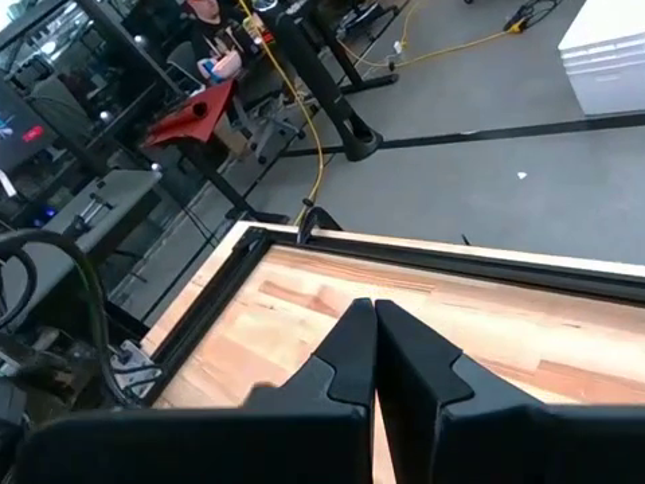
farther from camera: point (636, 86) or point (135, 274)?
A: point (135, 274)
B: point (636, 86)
A

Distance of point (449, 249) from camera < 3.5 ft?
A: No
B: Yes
B

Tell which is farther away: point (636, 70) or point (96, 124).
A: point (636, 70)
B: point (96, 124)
B

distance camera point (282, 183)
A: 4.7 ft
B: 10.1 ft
B

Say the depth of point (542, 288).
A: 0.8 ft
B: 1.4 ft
B

